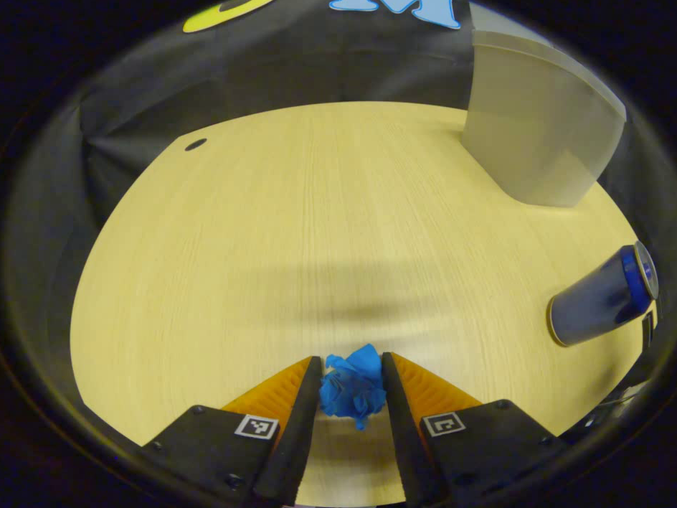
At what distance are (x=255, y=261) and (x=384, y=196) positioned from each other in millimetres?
151

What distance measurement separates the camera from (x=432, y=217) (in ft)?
0.71

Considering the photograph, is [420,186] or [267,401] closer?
[267,401]

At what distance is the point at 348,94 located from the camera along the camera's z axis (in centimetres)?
41.8

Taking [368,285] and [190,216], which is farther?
[190,216]

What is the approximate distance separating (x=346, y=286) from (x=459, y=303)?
9.4cm

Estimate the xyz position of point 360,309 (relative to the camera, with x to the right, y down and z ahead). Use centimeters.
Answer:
(1.6, 4.7, 16.7)

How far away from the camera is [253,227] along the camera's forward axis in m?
0.22

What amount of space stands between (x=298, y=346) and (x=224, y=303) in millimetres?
77

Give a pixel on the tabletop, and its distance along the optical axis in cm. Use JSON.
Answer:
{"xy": [290, 234], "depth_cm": 21.3}

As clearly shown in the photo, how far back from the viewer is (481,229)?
0.20 meters

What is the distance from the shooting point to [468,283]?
0.17 m

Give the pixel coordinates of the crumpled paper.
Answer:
(352, 388)

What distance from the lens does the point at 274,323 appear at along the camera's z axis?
0.16 metres

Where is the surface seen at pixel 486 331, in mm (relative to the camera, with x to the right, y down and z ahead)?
(118, 69, 146)

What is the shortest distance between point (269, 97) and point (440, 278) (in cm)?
56.3

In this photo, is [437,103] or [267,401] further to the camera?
[437,103]

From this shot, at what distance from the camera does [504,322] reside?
14.8cm

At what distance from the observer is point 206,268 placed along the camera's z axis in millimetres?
197

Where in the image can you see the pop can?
(603, 295)
